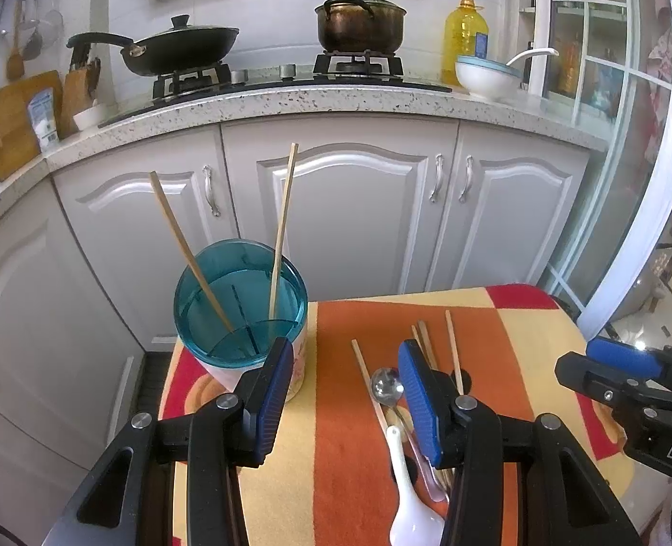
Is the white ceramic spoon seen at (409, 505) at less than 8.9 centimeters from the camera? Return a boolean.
False
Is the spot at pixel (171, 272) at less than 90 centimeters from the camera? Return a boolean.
True
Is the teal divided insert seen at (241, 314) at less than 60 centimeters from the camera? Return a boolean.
True
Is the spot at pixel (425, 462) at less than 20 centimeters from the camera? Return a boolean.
False
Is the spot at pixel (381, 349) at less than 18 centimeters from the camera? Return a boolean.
False
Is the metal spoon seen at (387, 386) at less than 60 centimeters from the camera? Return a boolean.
True
